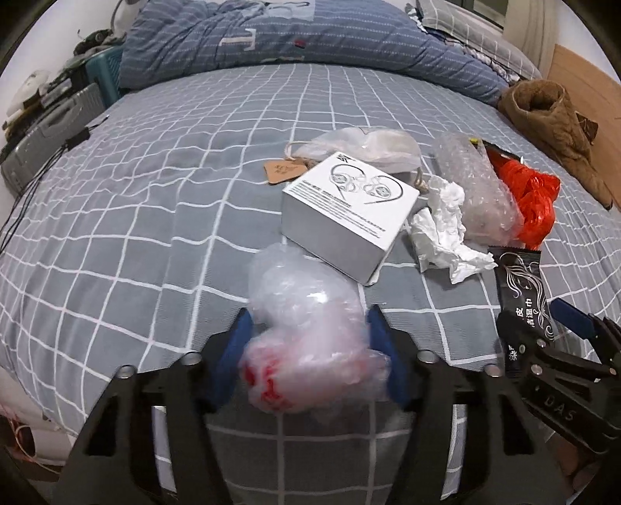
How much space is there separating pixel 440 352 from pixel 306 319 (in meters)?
0.09

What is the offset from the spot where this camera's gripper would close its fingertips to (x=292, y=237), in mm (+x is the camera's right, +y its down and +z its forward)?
(-10, -47, 29)

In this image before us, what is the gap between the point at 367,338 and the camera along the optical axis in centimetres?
9.0

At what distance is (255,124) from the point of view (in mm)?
270

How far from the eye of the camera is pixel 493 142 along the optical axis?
0.32 metres

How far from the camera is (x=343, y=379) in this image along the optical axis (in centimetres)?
6.9

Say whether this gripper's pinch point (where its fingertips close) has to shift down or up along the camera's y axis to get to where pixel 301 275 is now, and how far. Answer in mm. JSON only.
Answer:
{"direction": "up", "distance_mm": 26}

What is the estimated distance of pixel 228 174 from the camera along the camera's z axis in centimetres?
20.1

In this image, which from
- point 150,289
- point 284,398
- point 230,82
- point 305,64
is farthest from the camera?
point 305,64

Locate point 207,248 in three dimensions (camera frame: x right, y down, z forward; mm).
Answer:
(-64, -4, 145)

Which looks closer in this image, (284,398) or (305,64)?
(284,398)

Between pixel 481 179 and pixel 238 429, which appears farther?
pixel 481 179

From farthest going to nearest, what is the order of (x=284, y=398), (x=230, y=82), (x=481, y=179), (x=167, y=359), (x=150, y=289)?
(x=230, y=82), (x=481, y=179), (x=150, y=289), (x=167, y=359), (x=284, y=398)

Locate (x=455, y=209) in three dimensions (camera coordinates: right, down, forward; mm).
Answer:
(109, -34, 150)

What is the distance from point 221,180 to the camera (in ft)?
0.64

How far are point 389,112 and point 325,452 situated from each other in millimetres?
433

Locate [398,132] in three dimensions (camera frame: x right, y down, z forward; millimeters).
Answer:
(82, -110, 184)

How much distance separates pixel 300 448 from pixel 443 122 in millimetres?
493

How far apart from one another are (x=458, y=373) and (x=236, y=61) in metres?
0.91

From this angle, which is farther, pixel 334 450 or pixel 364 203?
pixel 364 203

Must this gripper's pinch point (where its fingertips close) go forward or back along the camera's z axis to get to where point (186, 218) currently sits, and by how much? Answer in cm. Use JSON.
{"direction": "forward", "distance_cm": 3.4}

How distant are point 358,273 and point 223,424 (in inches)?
4.48

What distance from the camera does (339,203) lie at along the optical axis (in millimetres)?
135

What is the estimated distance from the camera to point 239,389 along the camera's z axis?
3.91 inches

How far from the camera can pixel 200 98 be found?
15.18 inches

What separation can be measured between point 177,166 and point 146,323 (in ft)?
0.56

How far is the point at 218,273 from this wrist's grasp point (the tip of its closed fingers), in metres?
0.06
